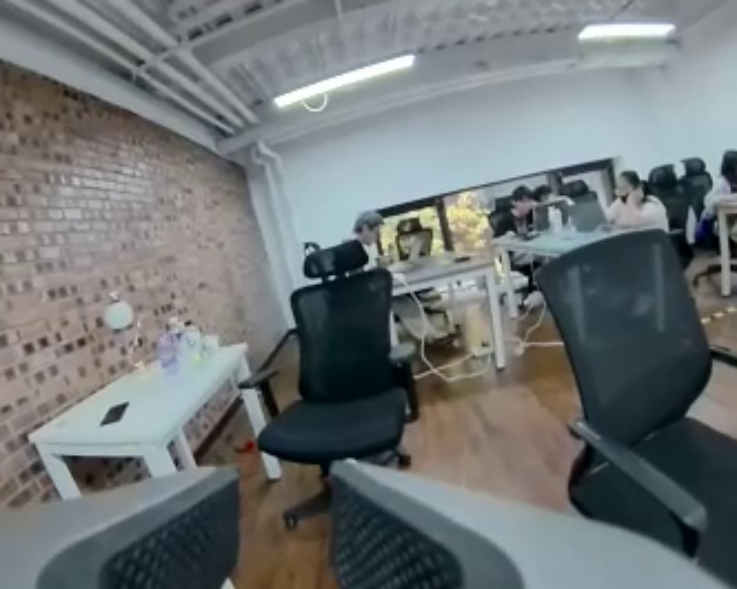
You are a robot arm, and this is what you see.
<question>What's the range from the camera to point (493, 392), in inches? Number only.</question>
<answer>81.4</answer>
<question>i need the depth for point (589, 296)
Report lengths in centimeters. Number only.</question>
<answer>74.0</answer>
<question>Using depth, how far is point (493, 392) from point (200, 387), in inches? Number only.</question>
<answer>68.1</answer>
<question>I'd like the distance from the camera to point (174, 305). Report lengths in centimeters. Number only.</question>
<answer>188.9</answer>
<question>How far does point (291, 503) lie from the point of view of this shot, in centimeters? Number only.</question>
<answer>137.9</answer>
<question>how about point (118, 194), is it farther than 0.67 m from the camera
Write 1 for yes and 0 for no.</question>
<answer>1</answer>
